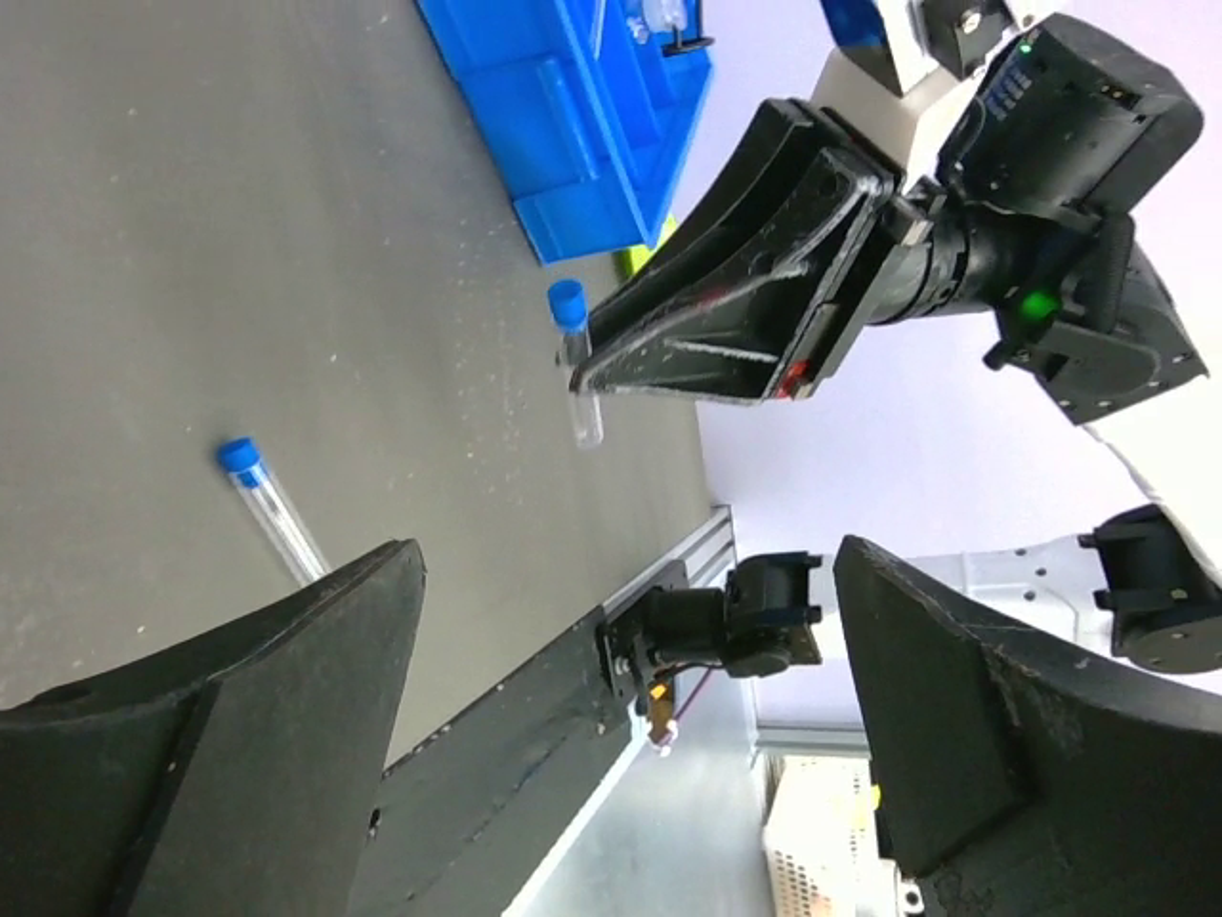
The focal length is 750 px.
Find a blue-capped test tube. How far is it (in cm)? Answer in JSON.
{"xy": [239, 457], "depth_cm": 27.7}
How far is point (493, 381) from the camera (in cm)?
46.3
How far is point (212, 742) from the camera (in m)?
0.075
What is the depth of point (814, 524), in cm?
89.9
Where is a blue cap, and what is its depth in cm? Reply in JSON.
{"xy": [566, 297], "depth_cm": 25.4}
